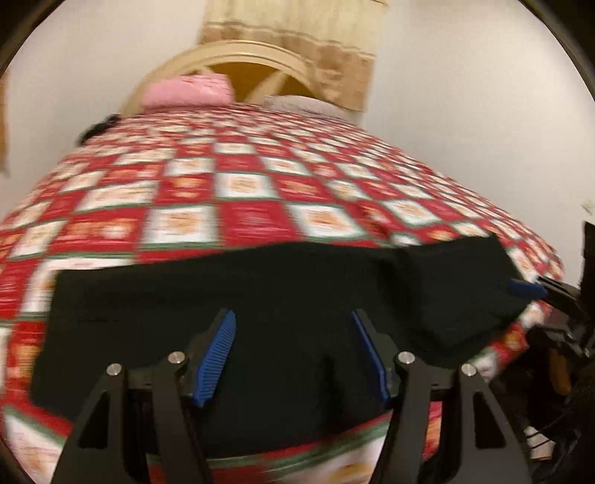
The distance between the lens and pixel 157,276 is 156 millimeters.
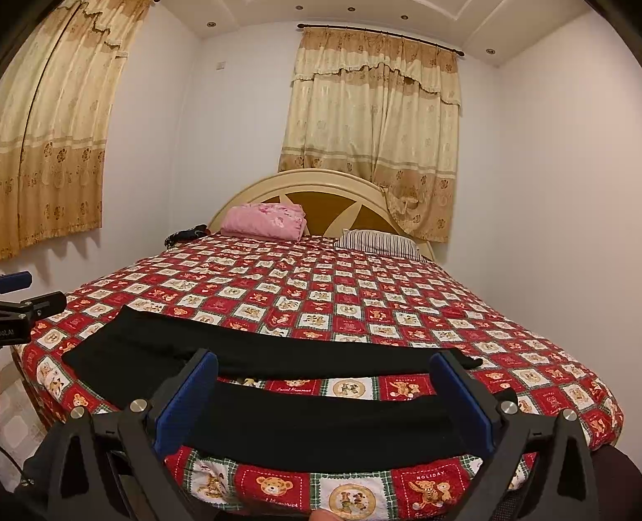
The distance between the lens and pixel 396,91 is 1727 millimeters.
